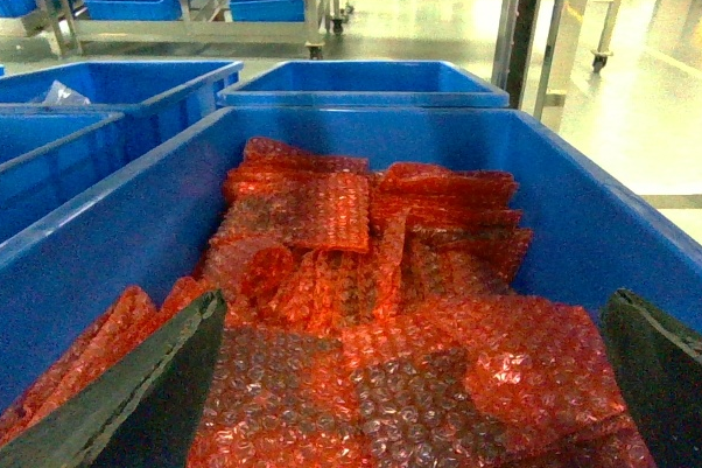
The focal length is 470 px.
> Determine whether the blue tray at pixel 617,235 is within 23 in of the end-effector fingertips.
yes
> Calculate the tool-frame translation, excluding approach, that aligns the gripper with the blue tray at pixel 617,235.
5.9 in to the right / 3.9 in down
